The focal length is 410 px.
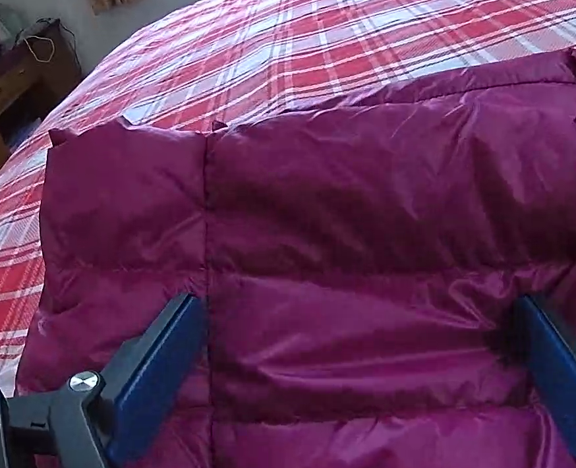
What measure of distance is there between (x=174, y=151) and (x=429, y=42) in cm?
27.0

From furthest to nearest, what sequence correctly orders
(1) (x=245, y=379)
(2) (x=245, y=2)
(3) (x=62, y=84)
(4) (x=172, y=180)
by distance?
(3) (x=62, y=84) → (2) (x=245, y=2) → (4) (x=172, y=180) → (1) (x=245, y=379)

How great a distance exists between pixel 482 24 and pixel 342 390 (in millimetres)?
346

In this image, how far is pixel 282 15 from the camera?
54.7cm

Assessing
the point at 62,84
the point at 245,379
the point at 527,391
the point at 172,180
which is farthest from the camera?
the point at 62,84

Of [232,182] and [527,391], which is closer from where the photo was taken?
[527,391]

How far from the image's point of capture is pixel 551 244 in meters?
0.108

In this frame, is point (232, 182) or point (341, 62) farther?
point (341, 62)

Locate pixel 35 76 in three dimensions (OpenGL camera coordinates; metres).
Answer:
(-1.339, 0.737, -1.680)

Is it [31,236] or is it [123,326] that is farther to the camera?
[31,236]

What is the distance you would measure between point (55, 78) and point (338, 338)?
2295 millimetres

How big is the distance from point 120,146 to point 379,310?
0.362ft

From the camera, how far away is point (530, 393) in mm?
95

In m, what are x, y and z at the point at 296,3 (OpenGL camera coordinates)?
(0.002, 0.366, -0.577)

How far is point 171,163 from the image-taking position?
14.3 cm

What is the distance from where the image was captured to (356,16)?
431mm

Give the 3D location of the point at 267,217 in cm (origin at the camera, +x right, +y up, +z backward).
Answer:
(-0.7, 0.6, -13.6)

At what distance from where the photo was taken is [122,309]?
137 mm

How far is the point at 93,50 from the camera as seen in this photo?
1.968 m

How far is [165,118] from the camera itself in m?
0.400

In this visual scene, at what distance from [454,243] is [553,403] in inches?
2.30

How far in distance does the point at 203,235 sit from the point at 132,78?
57.4 cm

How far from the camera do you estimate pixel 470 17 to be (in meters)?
0.324
